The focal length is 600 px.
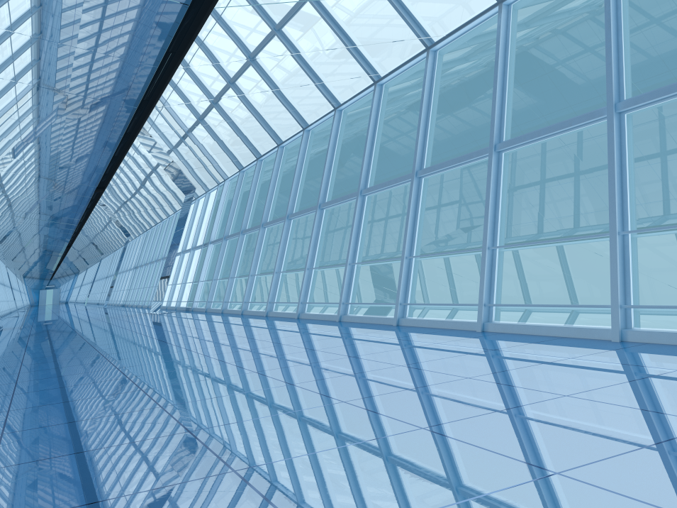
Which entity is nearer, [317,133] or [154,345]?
[154,345]

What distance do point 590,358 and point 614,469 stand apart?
2678mm

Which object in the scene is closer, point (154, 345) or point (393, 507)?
point (393, 507)

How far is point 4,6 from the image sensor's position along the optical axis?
614 centimetres

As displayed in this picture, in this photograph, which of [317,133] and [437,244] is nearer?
[317,133]

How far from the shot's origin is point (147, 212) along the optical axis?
90.3 feet

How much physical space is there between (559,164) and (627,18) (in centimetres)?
1654

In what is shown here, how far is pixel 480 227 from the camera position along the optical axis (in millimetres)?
44522

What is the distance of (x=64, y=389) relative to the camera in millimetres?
6177

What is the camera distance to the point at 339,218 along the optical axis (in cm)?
3547

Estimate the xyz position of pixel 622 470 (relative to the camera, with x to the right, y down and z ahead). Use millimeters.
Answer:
(1086, 783, 2654)

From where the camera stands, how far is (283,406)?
4.47 m

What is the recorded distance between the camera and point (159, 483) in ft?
10.0

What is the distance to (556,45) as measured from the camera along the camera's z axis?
167 ft

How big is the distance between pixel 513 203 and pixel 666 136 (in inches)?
704

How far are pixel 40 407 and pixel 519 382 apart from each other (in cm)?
369

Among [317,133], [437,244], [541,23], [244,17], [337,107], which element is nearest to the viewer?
[244,17]

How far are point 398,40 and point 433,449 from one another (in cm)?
726

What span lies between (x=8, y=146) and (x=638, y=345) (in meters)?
12.4

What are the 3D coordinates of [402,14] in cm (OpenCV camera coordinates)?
(89, -320, 778)

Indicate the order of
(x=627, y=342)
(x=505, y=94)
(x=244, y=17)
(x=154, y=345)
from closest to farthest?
1. (x=627, y=342)
2. (x=244, y=17)
3. (x=505, y=94)
4. (x=154, y=345)

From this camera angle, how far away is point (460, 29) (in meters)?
9.36

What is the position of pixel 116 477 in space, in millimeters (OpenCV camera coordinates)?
(-1028, 981, 3212)
